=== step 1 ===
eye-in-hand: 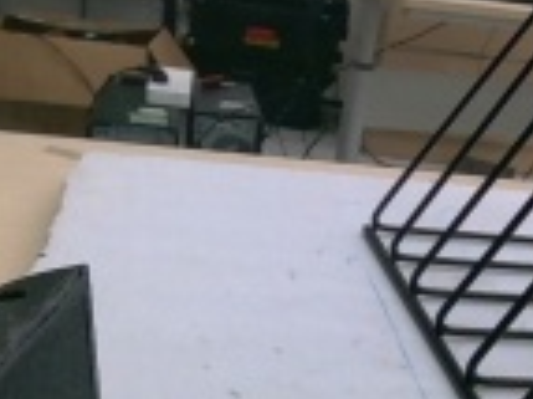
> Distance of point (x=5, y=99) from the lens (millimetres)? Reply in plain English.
I'd say 2525 mm.
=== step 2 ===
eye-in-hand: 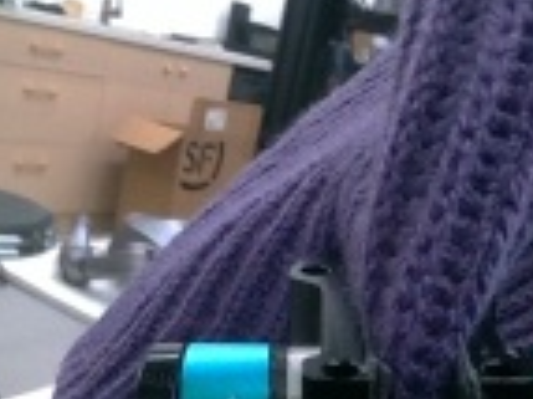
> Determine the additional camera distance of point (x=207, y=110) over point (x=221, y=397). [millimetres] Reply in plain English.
By about 3192 mm.
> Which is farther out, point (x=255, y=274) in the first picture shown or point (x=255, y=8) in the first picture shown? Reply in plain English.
I think point (x=255, y=8) in the first picture shown.
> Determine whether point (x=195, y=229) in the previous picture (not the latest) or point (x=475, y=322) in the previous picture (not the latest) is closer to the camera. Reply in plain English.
Looks like point (x=475, y=322) in the previous picture (not the latest).
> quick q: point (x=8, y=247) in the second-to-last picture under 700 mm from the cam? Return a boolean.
True
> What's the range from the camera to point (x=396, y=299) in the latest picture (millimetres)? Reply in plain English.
Roughly 91 mm from the viewpoint.
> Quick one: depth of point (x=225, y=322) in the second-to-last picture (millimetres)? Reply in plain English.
Around 286 mm.
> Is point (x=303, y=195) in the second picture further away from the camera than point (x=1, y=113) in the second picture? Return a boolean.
False
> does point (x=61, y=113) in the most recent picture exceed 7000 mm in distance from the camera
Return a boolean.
False
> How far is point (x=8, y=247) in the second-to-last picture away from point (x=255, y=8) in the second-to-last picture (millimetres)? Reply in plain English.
I get 2530 mm.
